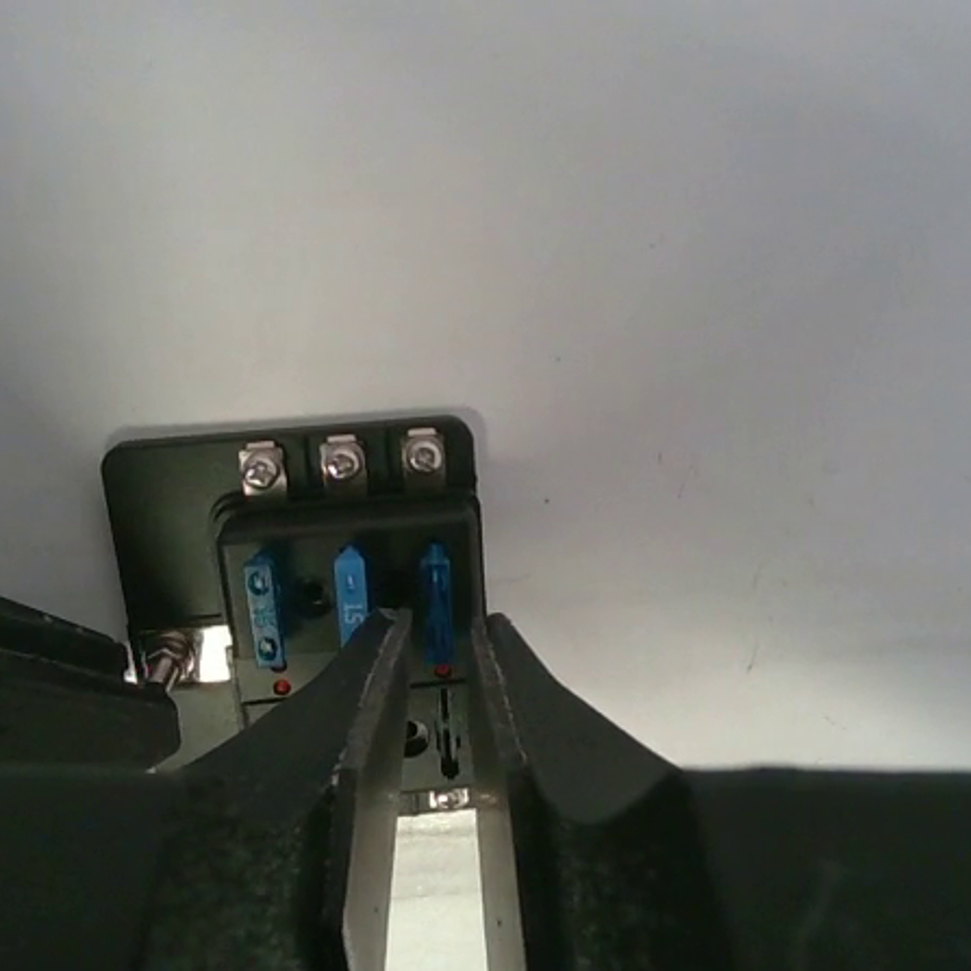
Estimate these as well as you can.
Compute the distance from the fingertips to the blue blade fuse near 435,570.
A. 0.025 metres B. 0.012 metres
B.
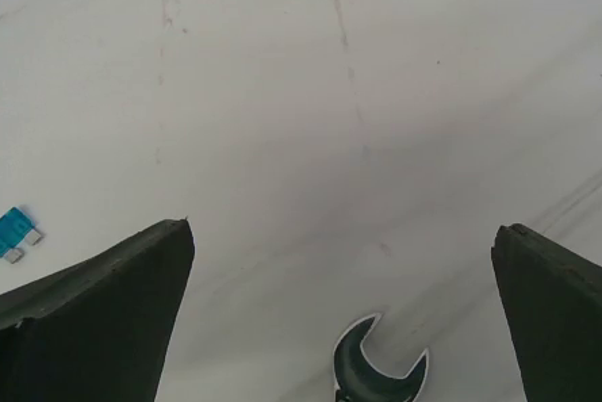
Compute the distance from the fingertips to the small blue fuse near 14,228.
A. 0.538 metres B. 0.149 metres C. 0.078 metres D. 0.283 metres
B.
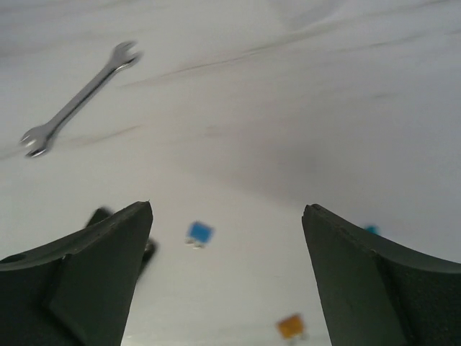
Compute the distance from the fingertips to the thin steel wrench near 40,136.
A. 0.247 metres B. 0.154 metres
A.
